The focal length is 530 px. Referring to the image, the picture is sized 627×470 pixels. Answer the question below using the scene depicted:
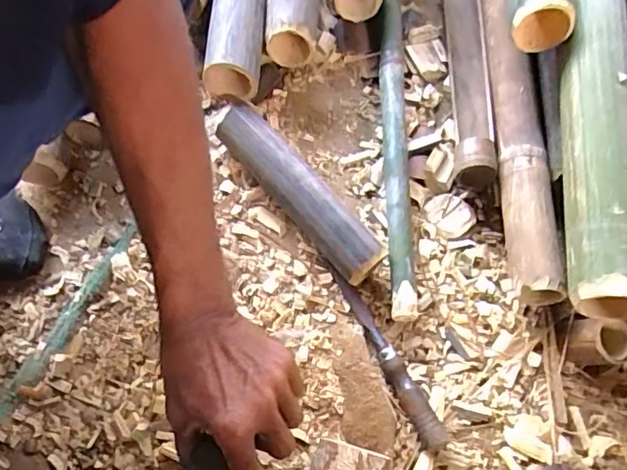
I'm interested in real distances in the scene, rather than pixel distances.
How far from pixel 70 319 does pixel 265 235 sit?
232 mm

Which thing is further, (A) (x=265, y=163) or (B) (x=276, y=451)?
(A) (x=265, y=163)

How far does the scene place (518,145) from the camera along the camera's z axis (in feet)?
2.039

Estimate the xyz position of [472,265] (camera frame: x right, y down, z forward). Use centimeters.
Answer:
(18.2, 3.7, 62.2)

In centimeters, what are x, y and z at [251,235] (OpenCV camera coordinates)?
(-7.3, 0.2, 62.0)

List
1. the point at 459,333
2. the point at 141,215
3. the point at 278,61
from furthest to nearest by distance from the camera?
1. the point at 278,61
2. the point at 459,333
3. the point at 141,215

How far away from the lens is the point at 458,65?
0.731 metres

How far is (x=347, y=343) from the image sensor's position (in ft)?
1.826

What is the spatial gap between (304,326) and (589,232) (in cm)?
28.8

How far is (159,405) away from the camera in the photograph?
525mm

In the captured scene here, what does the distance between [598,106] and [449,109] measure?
196 millimetres

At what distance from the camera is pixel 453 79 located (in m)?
0.722

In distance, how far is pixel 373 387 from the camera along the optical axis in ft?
1.761

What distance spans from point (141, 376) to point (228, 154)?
27.6 centimetres

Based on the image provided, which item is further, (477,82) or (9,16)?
(477,82)

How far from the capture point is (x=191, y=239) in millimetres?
368

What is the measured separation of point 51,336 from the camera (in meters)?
0.548

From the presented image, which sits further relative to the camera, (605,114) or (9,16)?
(605,114)

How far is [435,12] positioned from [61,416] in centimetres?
70.2

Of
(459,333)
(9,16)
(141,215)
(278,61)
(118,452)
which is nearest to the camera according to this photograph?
(9,16)

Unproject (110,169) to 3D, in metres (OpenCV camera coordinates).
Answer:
(-0.243, -0.076, 0.638)

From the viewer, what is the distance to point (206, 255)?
1.242 ft

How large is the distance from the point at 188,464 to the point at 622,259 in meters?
0.395
